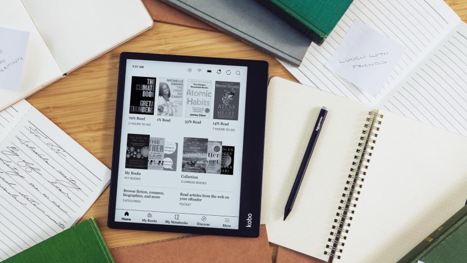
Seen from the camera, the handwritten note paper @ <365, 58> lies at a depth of 27 inches.
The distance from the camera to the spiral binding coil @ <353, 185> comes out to 26 inches.
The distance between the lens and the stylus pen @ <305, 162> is 26 inches.
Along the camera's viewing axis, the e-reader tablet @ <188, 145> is 26 inches out.
